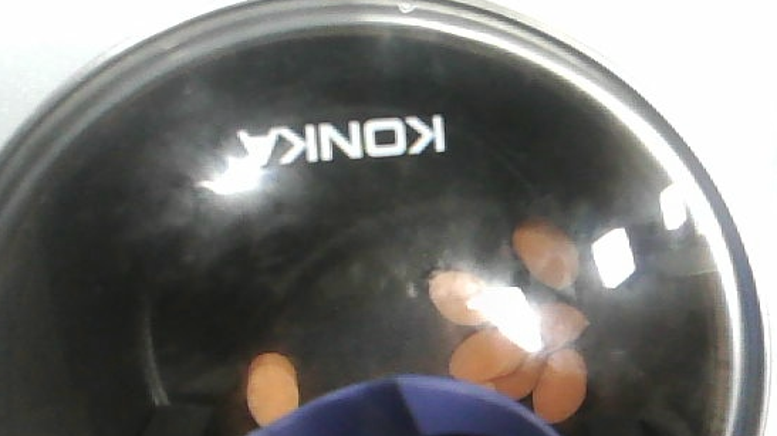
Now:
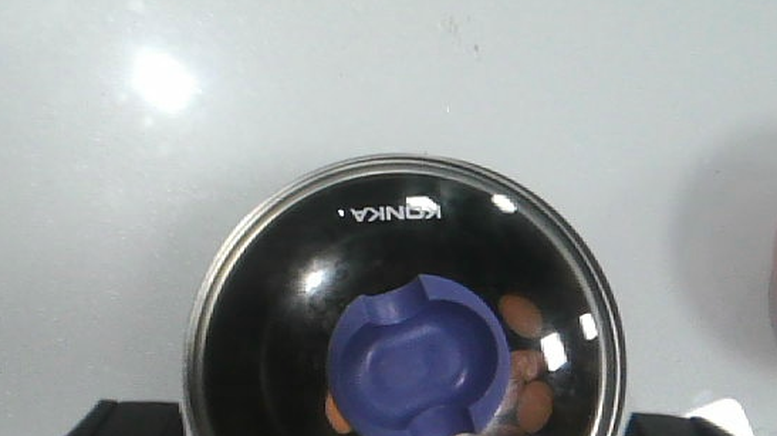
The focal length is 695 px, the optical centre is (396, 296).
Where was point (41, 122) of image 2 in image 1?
out of view
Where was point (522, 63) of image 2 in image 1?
out of view
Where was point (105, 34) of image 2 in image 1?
out of view
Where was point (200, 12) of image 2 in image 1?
out of view
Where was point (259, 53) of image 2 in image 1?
out of view
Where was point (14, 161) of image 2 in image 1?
out of view
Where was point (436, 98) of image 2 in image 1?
out of view
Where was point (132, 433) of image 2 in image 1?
on the gripper
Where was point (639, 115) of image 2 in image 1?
out of view
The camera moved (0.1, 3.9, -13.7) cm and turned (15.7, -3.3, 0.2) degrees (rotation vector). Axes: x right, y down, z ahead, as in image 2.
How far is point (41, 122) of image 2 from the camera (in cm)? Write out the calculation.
Match in image 1: out of view, so can't triangulate
Depth by eye ~ 37.7 cm
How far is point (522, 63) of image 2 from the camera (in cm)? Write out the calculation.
Match in image 1: out of view, so can't triangulate
Depth by eye ~ 38.4 cm
